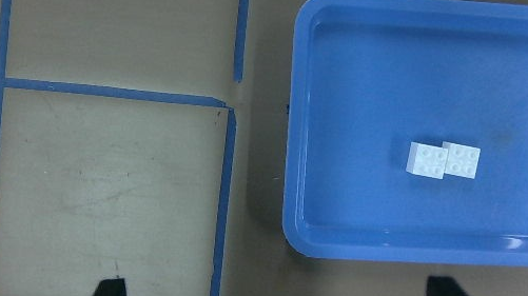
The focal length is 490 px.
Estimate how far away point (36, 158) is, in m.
0.504
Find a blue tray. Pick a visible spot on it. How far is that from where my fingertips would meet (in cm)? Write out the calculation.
Where the fingertips would meet: pixel (278, 282), depth ≈ 16.0 cm
Blue tray: pixel (393, 71), depth ≈ 51.6 cm
Forward = object depth - fingertip depth = 51.6 - 16.0 = 35.6 cm
Right of the fingertips ≈ 14.8 cm
Down from the fingertips ≈ -9.4 cm
Distance = sqrt(forward^2 + right^2 + down^2) = sqrt(35.6^2 + 14.8^2 + (-9.4)^2) = 39.7 cm
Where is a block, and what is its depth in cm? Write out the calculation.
Pixel: (426, 160)
Opposite edges: (409, 157), (445, 164)
Apparent size = sqrt((445 - 409)^2 + (164 - 157)^2) = 37 px
True size ≈ 3.6 cm
Depth = focal length * true size / apparent size = 490 * 3.6 / 37 = 47.7 cm
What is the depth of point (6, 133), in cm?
50.2
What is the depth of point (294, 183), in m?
0.487
